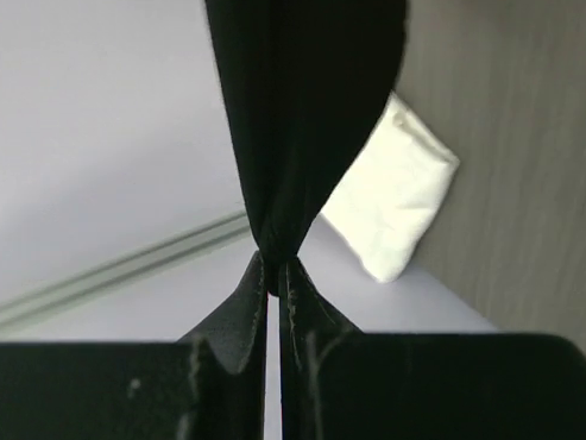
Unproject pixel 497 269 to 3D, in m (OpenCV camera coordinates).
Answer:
(0.186, 0.045, 0.425)

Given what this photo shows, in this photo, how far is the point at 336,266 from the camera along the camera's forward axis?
59.8 centimetres

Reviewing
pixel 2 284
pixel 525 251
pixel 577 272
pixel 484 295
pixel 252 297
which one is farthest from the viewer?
pixel 2 284

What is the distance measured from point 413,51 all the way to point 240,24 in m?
0.346

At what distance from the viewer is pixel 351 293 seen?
0.558 meters

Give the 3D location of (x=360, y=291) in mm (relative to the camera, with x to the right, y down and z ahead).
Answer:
(80, 85, 558)

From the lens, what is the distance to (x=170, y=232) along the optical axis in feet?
2.106

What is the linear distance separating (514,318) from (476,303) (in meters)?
0.047

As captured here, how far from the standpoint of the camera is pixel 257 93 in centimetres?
12.0

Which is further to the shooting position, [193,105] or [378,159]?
[193,105]

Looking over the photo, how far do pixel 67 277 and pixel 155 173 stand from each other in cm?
17.7

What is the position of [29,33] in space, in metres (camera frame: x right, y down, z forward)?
(-0.263, -0.185, 0.452)

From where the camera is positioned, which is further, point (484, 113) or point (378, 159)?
point (378, 159)

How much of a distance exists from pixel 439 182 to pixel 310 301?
1.174 ft

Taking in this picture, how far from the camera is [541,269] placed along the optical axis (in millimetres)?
380

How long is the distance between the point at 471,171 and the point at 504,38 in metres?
0.120

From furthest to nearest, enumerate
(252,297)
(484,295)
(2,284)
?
(2,284)
(484,295)
(252,297)

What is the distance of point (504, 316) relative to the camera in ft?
1.446

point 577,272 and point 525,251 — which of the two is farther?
point 525,251

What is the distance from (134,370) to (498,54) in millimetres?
369

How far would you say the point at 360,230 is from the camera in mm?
555

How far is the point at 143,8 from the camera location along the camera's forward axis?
0.491 m

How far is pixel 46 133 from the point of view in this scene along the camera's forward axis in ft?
1.657
